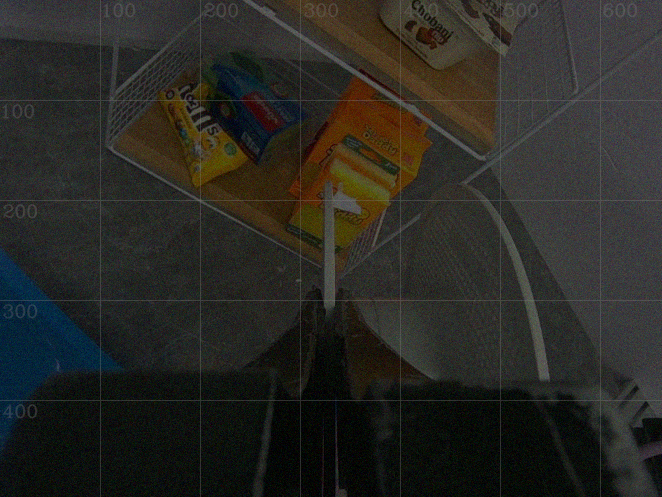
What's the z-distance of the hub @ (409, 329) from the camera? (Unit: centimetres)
about 17.9cm
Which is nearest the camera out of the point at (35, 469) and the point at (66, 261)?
the point at (35, 469)
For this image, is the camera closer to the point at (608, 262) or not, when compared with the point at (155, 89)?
no
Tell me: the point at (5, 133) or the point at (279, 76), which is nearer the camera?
the point at (5, 133)
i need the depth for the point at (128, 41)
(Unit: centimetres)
about 50.8cm
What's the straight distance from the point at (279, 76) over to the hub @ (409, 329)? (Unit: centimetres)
about 54.0cm
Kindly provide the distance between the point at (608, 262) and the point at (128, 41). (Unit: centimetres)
about 81.0cm
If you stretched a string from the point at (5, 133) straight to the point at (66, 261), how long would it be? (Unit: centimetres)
about 14.6cm
